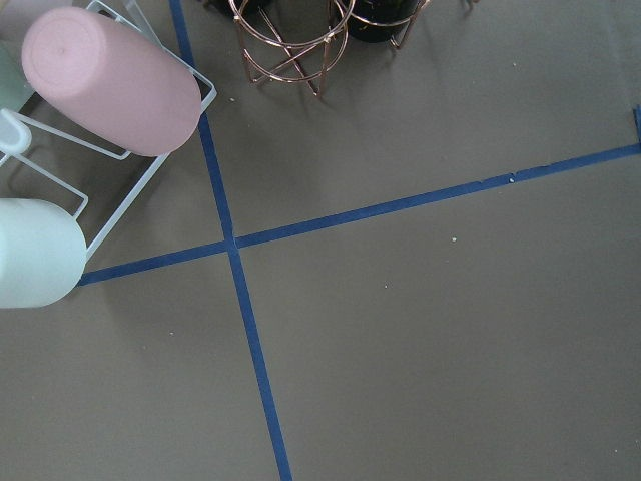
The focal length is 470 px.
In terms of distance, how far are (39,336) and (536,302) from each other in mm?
436

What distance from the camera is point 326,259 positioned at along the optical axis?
0.413 metres

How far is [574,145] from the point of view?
434mm

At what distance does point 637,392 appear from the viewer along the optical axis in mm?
427

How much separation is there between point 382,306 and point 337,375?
72 mm

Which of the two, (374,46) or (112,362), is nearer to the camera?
(112,362)

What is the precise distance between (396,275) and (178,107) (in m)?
0.227

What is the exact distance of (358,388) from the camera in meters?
0.410

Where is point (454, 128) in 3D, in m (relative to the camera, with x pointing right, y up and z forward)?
(0.122, 0.105, 0.426)

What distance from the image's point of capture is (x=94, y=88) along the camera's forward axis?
0.254 meters

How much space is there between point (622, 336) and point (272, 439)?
332mm

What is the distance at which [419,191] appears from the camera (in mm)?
422

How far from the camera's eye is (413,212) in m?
0.420

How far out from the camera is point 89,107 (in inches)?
10.36

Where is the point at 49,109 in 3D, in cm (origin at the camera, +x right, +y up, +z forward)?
(-23.4, 11.5, 40.0)

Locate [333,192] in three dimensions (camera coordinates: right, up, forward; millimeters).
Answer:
(11, 45, 416)

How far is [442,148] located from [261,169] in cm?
16.5

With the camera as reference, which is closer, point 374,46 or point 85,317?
point 85,317

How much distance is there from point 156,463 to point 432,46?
1.449 feet

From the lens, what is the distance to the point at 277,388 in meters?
0.405
